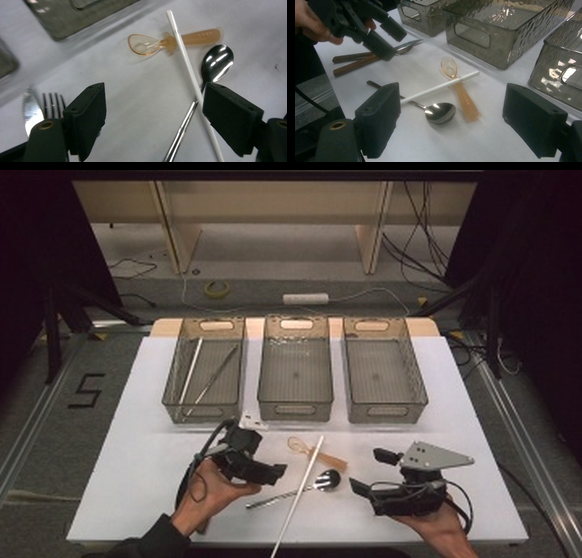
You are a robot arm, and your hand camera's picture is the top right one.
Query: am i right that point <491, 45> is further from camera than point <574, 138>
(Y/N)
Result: Y
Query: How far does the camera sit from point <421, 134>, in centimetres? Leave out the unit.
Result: 19.5
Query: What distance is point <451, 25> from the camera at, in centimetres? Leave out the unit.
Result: 29.2
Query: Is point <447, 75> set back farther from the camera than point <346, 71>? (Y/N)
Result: N
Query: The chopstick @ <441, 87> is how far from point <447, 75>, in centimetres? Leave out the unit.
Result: 3.4
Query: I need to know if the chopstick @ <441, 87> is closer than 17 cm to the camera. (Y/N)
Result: N
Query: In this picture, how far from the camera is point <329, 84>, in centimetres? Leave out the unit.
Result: 125.6
